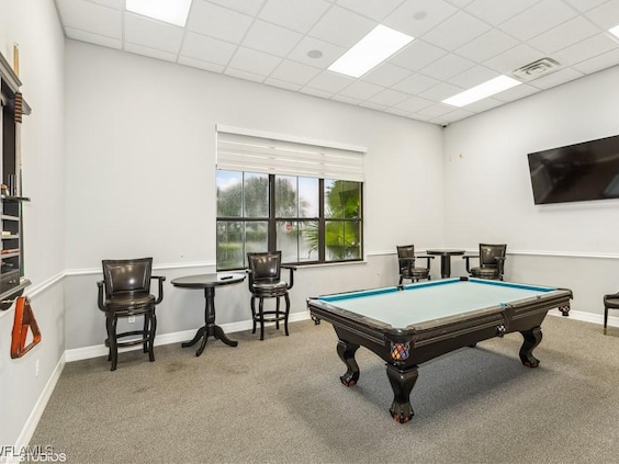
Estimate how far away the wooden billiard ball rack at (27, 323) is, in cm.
181.2
